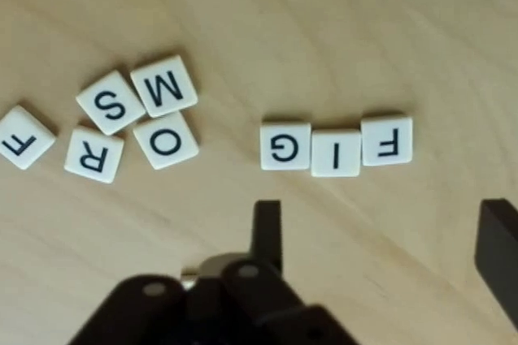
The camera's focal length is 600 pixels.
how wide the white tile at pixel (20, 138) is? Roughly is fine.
Maybe 2cm.
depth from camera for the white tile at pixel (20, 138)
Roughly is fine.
Maybe 22cm.
